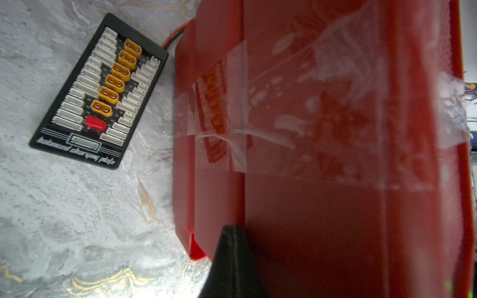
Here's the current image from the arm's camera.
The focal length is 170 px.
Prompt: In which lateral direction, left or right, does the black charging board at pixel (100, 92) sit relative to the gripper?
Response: left

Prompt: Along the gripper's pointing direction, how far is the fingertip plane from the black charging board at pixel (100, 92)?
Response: about 11 cm

